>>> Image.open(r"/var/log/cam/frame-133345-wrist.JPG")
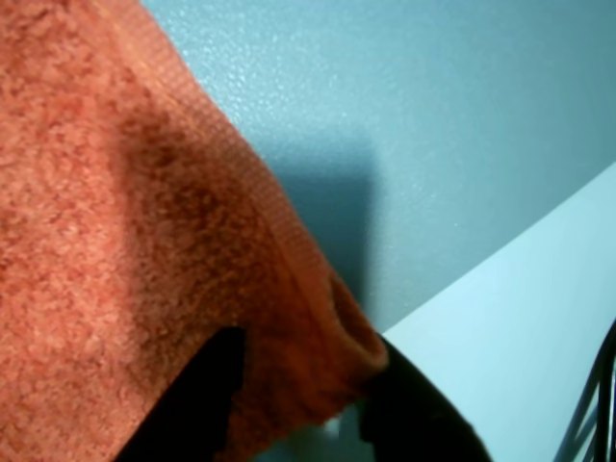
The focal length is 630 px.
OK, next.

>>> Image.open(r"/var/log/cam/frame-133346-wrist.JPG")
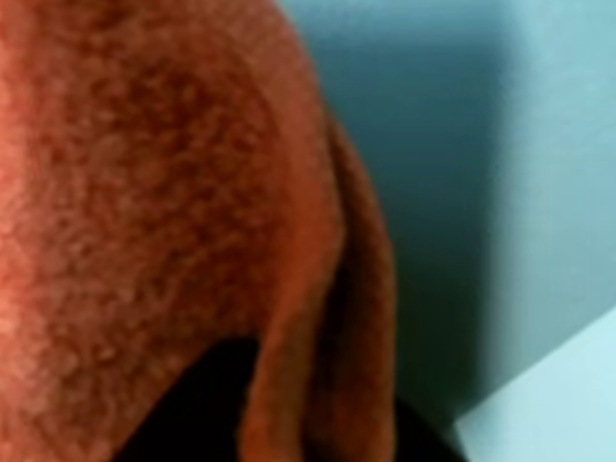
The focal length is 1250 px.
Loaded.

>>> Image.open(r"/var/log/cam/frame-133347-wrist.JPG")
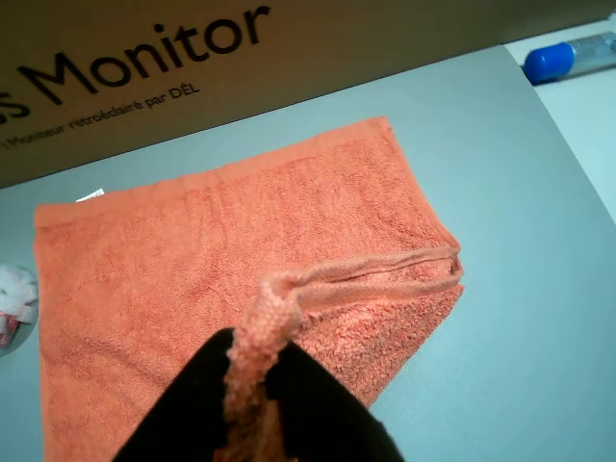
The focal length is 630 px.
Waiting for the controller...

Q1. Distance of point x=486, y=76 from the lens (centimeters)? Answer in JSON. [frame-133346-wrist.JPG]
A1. {"value_cm": 13.1}

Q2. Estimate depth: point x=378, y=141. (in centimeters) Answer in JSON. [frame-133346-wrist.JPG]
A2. {"value_cm": 13.2}

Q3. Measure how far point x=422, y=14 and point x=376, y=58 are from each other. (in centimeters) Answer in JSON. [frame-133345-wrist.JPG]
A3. {"value_cm": 1.3}

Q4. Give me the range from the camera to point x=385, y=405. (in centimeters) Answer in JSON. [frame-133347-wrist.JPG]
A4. {"value_cm": 23.9}

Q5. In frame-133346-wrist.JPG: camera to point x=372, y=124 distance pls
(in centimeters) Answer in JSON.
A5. {"value_cm": 13.1}

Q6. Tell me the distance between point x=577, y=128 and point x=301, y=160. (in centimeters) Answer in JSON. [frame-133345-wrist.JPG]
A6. {"value_cm": 6.5}

